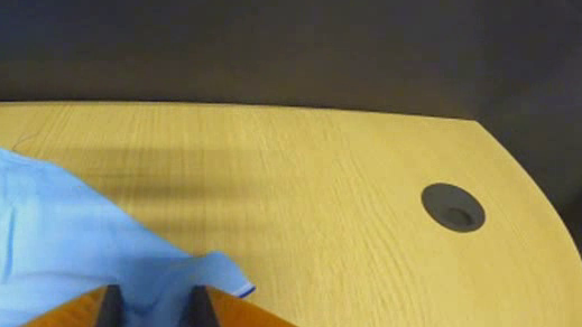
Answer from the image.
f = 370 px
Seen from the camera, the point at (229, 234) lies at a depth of 22cm.
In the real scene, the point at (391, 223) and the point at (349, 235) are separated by 4cm, point to point.
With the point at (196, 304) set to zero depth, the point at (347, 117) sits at 25cm.
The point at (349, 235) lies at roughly 24cm from the camera.
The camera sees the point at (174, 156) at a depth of 26cm.
